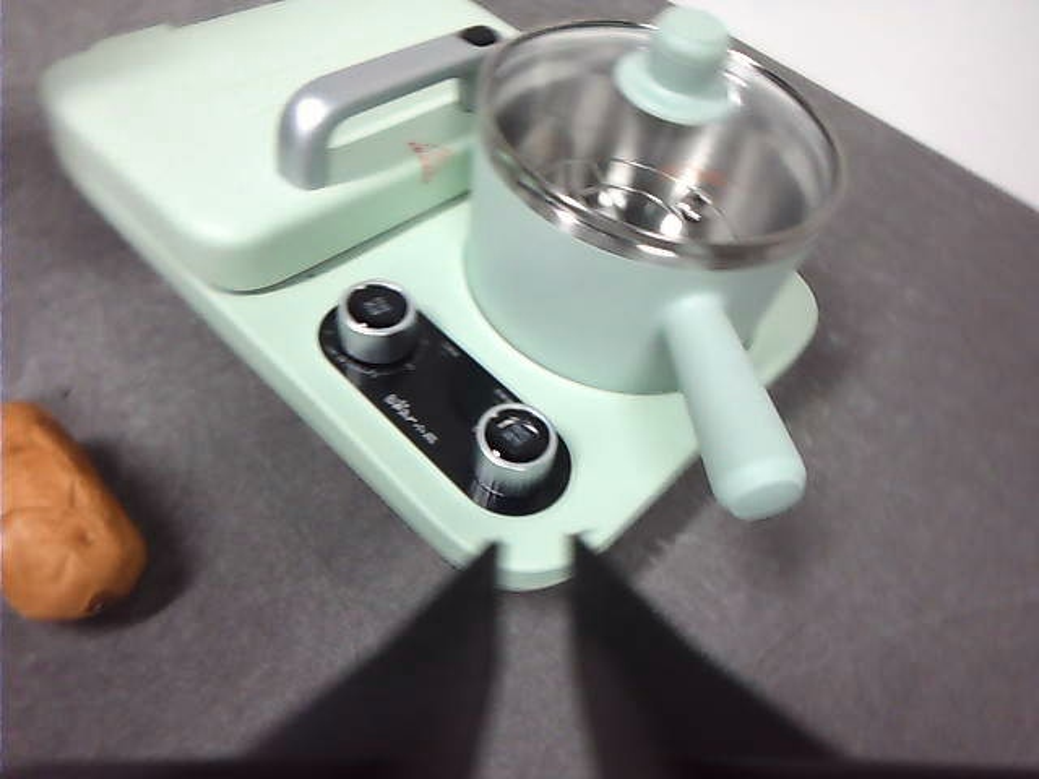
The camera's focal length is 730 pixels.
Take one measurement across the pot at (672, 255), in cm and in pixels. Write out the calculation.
True span ≈ 15.0 cm
Edges: (512, 343), (731, 51)
Span in pixels = √((731 − 512)² + (343 − 51)²) = 365 px
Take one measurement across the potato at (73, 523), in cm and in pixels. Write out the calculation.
True span ≈ 7.1 cm
Edges: (73, 442), (73, 619)
Span in pixels = 619 − 442 = 177 px
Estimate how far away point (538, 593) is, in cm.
33.1
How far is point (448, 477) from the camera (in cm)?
29.3
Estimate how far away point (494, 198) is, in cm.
30.6
